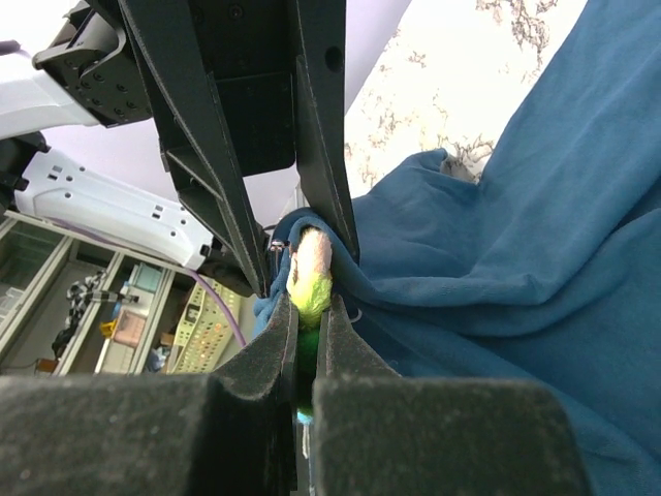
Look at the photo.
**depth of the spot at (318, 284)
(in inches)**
4.9 in

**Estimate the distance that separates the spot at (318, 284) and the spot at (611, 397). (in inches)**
5.6 in

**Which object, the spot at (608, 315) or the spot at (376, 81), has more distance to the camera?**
the spot at (376, 81)

